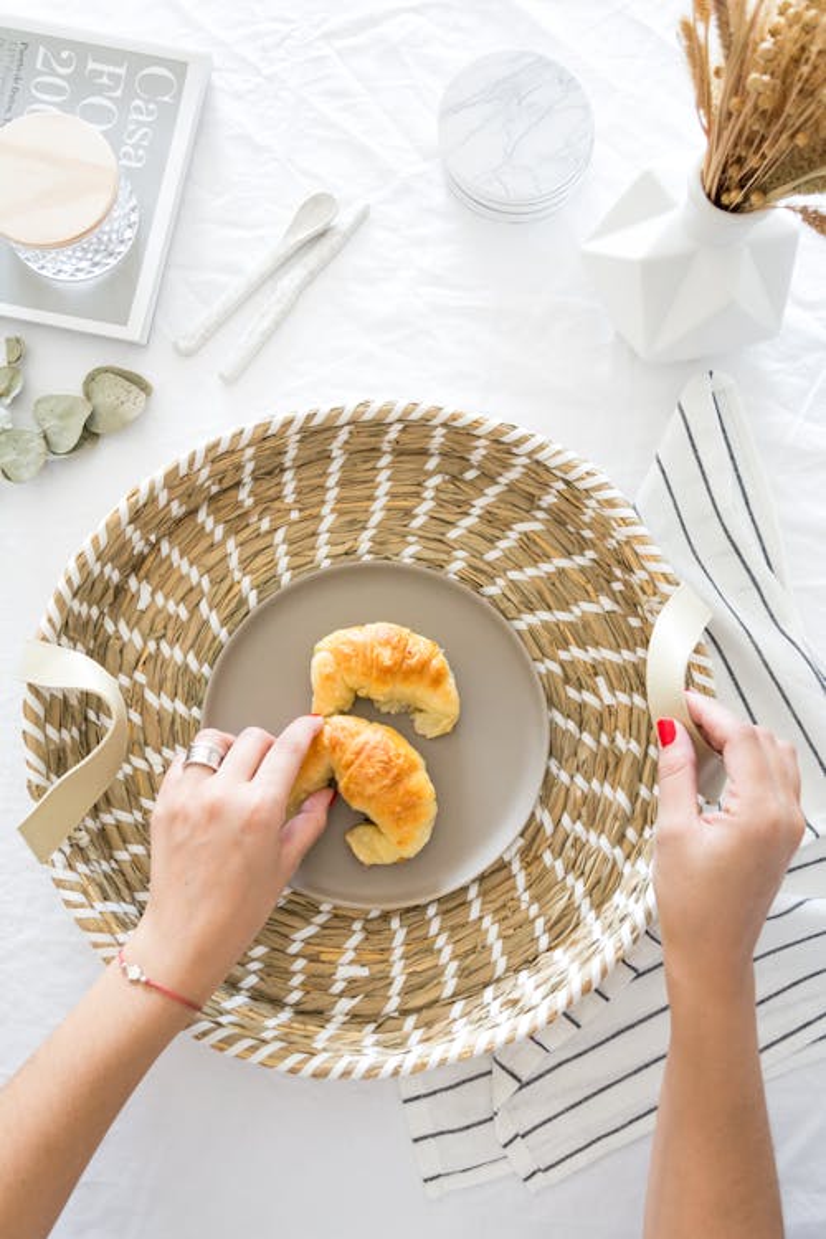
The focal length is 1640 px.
Can I get the width of the woven rattan basket near column 441, row 527?
Options: 17 inches | 69 inches | 34 inches | 141 inches
17 inches
Could you tell me whether the white geometric vase near column 689, row 270 would fit into a gap 3 inches wide?
Options: No | Yes
No
Before I do anything, I need to know how wide the gray ceramic plate near column 456, row 760 is.
Options: 6 inches | 12 inches | 8 inches
8 inches
What is the real-world size of the golden baked croissant near column 385, row 674 at its longest?
Options: 3 inches | 4 inches
4 inches
